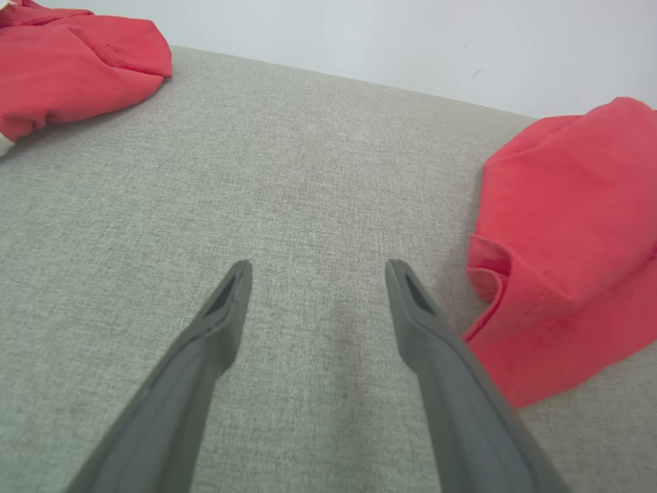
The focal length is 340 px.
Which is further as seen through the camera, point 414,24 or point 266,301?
point 414,24

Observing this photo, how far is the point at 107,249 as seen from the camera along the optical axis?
0.15 metres

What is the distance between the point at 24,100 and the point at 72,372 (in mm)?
157

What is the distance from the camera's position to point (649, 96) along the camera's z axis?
563 mm

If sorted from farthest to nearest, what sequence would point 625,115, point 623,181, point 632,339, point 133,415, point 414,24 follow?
point 414,24, point 625,115, point 623,181, point 632,339, point 133,415

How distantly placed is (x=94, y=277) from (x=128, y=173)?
0.235ft

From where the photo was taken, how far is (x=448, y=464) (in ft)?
0.20

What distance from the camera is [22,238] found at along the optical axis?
0.15 meters

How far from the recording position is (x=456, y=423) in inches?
2.44

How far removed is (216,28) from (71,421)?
0.58 m

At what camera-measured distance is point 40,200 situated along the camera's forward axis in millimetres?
163

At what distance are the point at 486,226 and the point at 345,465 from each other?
0.14m

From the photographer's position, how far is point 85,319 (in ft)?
0.43

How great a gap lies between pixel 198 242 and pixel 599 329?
0.660ft

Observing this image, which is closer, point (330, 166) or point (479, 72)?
point (330, 166)

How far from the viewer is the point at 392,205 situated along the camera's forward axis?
204 millimetres

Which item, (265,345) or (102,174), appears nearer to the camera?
(265,345)

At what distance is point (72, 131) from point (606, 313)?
32.4 centimetres

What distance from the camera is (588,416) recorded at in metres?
0.14

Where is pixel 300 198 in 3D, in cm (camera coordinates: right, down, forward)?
(-1.7, -2.8, 19.5)

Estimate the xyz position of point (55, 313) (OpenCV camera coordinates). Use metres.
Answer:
(-0.114, 0.028, 0.129)

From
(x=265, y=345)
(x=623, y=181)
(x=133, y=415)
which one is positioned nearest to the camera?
(x=133, y=415)

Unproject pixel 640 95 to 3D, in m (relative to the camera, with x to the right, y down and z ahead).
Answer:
(0.526, -0.255, 0.562)
